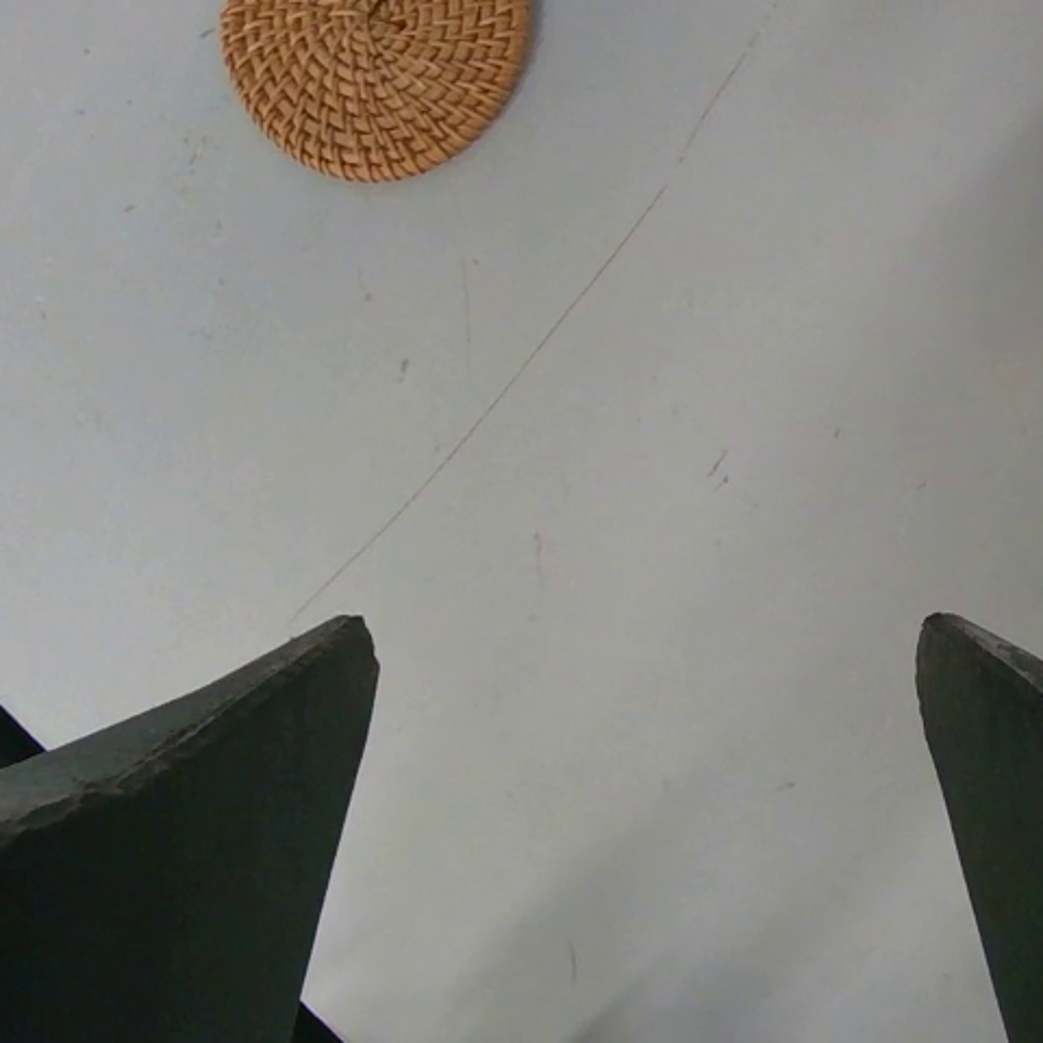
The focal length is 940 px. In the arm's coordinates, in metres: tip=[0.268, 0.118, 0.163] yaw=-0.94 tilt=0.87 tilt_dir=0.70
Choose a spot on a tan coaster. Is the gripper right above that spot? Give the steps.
Tan coaster: at (372, 77)
Going straight down, the gripper lands at: (683, 570)
Gap right in the picture ≈ -0.097 m
Gap up in the picture ≈ 0.157 m
Picture right, in the arm's axes = (cos(yaw), sin(yaw)) = (cos(-0.94), sin(-0.94)) = (0.590, -0.808)
Picture up, in the arm's axes = (-sin(yaw), cos(yaw)) = (0.808, 0.590)
Move = gap right × picture right + gap up × picture up = -0.097 × (0.590, -0.808) + 0.157 × (0.808, 0.590) = (0.070, 0.171) m
Target = tip + move = (0.268, 0.118) + (0.070, 0.171) = (0.338, 0.289) m
Length of the move = √(0.070² + 0.171²) = 0.185 m
Lined up (within 0.02 m)? 0.185 ≥ 0.02, so no
